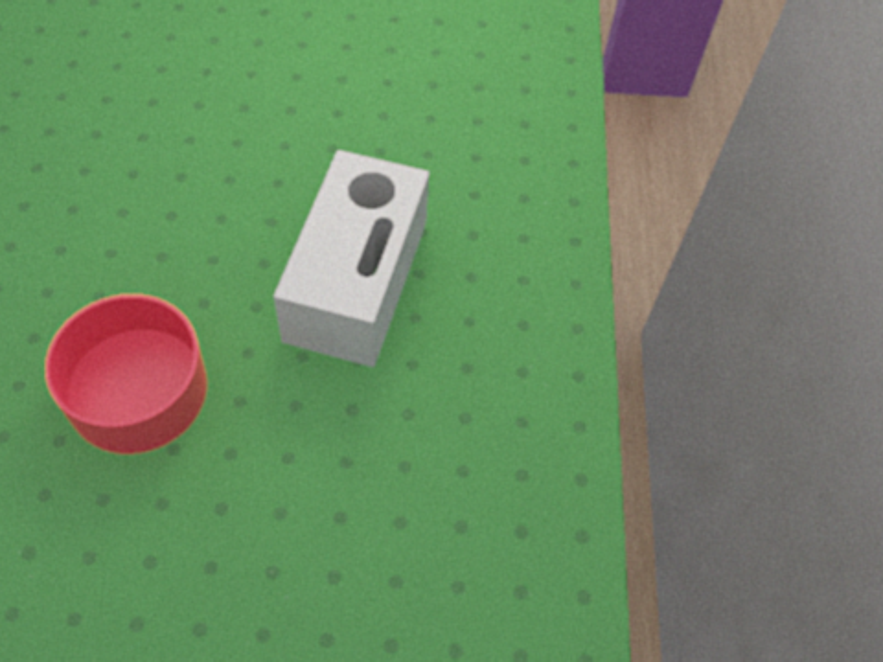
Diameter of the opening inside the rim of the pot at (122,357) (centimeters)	12.5 cm
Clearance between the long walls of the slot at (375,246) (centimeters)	2.0 cm
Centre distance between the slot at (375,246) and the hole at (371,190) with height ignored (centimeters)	6.5 cm
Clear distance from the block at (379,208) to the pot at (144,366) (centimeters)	7.5 cm
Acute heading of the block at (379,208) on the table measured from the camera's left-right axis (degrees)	75°
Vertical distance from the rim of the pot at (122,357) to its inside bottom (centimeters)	5.5 cm
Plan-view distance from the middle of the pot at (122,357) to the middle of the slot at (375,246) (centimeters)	24.3 cm
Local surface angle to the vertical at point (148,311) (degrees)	1°
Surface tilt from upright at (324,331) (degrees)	0°
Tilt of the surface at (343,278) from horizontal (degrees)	0°
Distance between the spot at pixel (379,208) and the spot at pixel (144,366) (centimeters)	26.2 cm
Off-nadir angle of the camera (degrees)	31°
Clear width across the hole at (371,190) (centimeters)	4.6 cm
